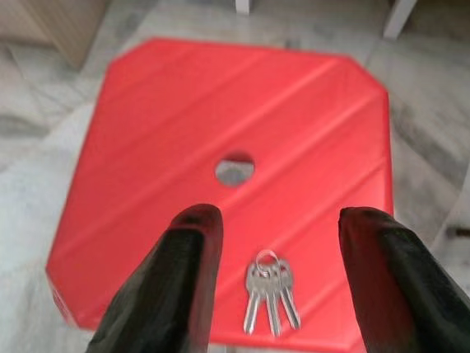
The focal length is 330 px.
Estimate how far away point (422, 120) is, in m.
0.81
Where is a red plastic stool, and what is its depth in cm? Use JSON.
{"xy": [183, 106], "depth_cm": 28.2}
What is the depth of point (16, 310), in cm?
63.2
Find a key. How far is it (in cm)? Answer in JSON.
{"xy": [286, 275], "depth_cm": 23.5}
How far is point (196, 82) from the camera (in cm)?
29.0
